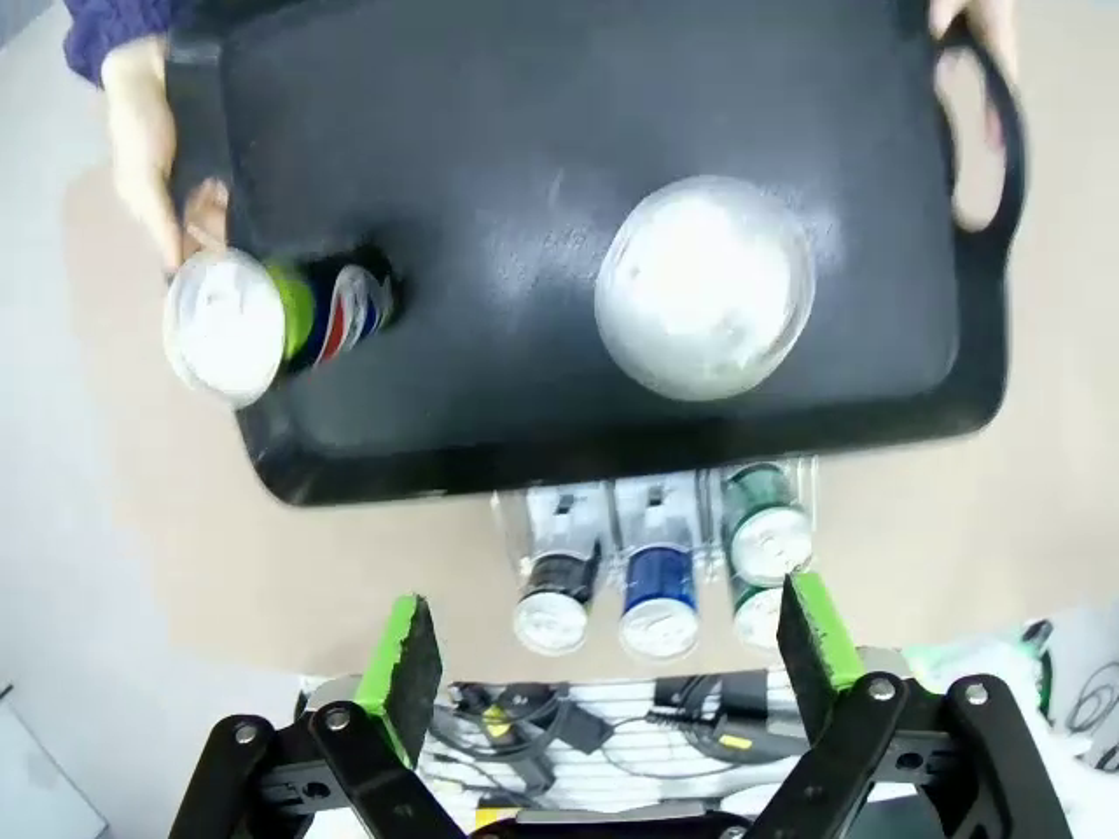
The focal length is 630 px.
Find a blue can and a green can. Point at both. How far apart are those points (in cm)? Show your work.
Blue can: at (658, 630), depth ≈ 38.5 cm
Green can: at (766, 528), depth ≈ 35.3 cm
Difference across the image ≈ 9.1 cm
Depth difference = 38.5 − 35.3 = 3.2 cm
Distance = √(difference across the image² + depth difference²) = √(9.1² + 3.2²) = 9.6 cm
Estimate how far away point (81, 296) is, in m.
0.547
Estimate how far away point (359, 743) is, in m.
0.092
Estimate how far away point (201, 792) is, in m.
0.078
